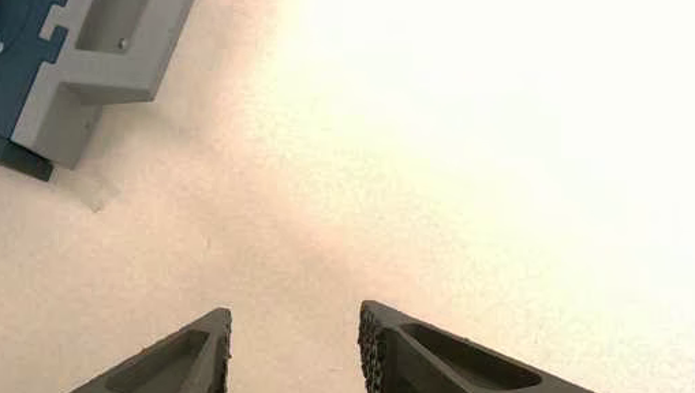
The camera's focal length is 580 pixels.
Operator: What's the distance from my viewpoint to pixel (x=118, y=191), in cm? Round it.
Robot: Roughly 31 cm
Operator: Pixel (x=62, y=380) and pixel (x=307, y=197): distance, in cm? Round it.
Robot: Roughly 17 cm
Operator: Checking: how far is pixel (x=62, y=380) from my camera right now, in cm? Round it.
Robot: Roughly 30 cm
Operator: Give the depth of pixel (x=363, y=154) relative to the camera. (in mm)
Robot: Roughly 348 mm
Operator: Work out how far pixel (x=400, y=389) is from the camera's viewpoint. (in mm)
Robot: Roughly 117 mm
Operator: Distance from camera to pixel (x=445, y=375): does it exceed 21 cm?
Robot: No
